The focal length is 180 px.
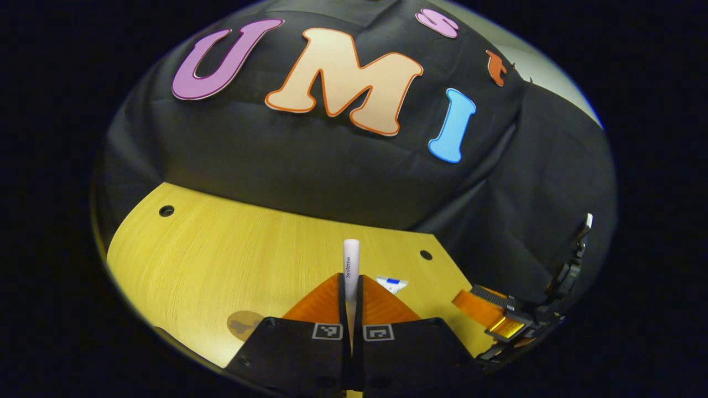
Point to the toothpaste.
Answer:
[392,283]

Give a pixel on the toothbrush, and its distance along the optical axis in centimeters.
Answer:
[351,265], 13.1 centimeters

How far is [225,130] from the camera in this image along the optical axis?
12.41 inches

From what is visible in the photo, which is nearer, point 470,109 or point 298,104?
point 298,104

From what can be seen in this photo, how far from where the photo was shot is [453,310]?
0.362 metres

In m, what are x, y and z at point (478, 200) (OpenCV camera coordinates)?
(0.613, -0.006, 0.707)

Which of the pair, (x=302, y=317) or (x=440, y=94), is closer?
(x=302, y=317)

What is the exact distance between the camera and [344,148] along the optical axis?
439mm

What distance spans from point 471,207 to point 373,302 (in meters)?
0.848

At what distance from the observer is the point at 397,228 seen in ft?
2.348

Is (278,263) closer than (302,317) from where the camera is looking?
No

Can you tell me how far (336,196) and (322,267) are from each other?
0.242m

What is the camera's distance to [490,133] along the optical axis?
0.513m

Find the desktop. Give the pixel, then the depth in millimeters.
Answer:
(221, 249), 315 millimeters

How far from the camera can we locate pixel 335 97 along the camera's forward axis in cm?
34.4

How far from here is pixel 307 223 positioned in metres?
0.540

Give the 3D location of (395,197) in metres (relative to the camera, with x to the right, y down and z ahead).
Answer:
(0.145, -0.019, 0.595)

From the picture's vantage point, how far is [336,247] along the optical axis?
49.0cm

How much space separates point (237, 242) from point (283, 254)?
0.123m

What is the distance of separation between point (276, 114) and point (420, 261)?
656 mm
